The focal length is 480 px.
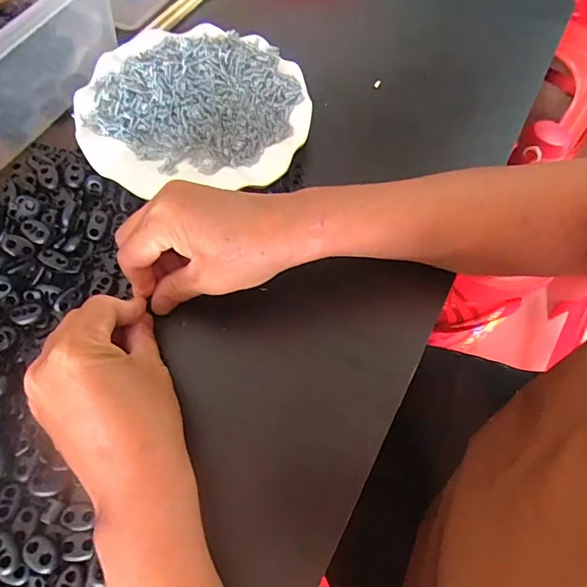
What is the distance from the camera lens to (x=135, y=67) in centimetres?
40.5

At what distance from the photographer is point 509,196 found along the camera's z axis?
30.8cm

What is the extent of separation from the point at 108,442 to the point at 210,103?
0.923 feet

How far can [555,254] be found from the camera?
314 mm

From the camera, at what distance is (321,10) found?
22.61 inches

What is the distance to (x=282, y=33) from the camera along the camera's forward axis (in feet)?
1.914

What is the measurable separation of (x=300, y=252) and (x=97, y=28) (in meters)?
0.322

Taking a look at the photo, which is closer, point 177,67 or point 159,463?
point 159,463

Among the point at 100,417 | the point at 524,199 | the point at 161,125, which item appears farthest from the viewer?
the point at 161,125

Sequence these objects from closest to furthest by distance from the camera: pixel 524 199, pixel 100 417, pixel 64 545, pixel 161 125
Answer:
pixel 100 417
pixel 64 545
pixel 524 199
pixel 161 125

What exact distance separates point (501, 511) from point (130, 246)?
28.0 cm

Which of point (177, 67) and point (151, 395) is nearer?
point (151, 395)

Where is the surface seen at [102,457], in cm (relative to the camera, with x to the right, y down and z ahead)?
(-9.4, 8.1, 23.8)

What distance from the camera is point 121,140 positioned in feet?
1.268

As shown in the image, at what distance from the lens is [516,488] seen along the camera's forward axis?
0.303m

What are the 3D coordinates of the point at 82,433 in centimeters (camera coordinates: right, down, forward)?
(-10.5, 7.0, 24.1)

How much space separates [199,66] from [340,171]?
6.36 inches

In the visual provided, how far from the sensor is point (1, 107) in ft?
1.336

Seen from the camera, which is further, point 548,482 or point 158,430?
point 548,482

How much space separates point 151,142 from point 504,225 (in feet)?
0.907

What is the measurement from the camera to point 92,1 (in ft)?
1.477

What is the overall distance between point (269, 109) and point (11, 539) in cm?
34.0

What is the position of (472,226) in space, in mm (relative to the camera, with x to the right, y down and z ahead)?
(114, -43, 306)
